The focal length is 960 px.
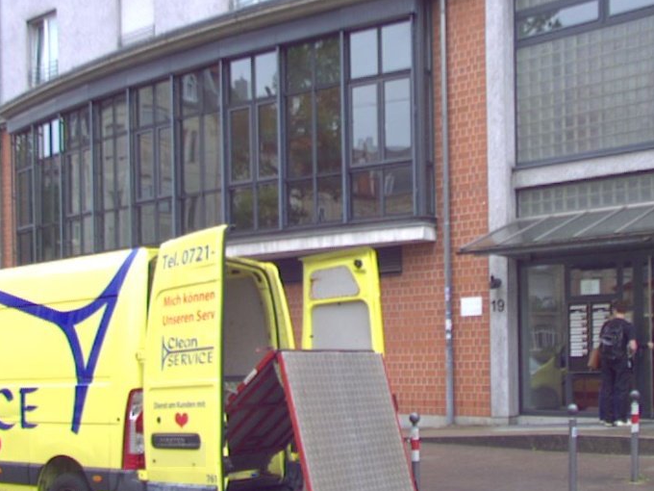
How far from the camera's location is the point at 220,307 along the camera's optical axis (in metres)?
6.72

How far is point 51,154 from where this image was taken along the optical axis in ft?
74.3

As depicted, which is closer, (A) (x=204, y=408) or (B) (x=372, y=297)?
(A) (x=204, y=408)

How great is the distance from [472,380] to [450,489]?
5.73 metres

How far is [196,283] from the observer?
271 inches

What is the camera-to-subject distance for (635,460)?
11409mm

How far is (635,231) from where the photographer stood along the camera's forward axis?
508 inches

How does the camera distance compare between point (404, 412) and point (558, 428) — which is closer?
point (404, 412)

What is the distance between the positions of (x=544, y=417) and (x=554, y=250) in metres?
3.24

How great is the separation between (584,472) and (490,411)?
4730mm

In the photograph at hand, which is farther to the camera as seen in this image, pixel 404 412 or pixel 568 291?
pixel 568 291

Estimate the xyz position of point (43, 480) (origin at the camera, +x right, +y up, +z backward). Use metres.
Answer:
(-2.41, -1.94, -7.98)

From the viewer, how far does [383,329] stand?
8222mm

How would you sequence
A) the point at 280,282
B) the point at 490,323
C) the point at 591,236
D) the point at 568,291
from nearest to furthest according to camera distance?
the point at 280,282 < the point at 591,236 < the point at 490,323 < the point at 568,291

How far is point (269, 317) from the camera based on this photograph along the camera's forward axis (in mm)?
8782

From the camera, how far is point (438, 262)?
16.2 meters

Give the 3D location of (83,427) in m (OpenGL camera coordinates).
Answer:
(-1.94, -1.41, -7.52)

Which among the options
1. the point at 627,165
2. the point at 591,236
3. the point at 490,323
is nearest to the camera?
the point at 591,236

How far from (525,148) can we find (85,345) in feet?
32.8

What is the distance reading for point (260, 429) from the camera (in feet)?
25.5

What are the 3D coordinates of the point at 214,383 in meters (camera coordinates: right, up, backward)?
(-0.77, -0.93, -6.59)

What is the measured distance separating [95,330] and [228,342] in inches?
56.0

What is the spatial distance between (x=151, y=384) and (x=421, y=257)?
979cm
